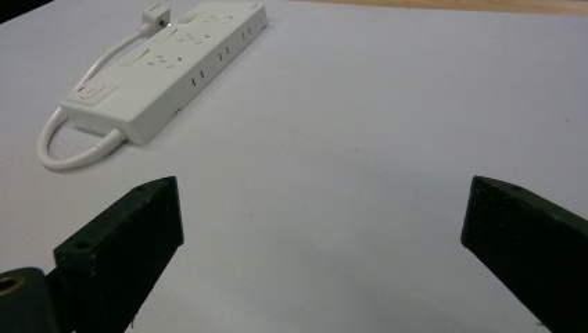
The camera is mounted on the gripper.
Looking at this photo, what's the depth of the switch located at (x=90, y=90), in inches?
It's 9.6 in away.
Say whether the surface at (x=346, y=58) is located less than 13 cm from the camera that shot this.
no
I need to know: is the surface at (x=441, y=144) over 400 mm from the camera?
no
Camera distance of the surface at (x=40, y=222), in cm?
Depth: 19.1 cm.
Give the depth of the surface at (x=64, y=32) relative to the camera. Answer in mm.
Estimated at 426 mm.
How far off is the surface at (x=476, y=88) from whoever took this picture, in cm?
It's roughly 23.1 cm from the lens.
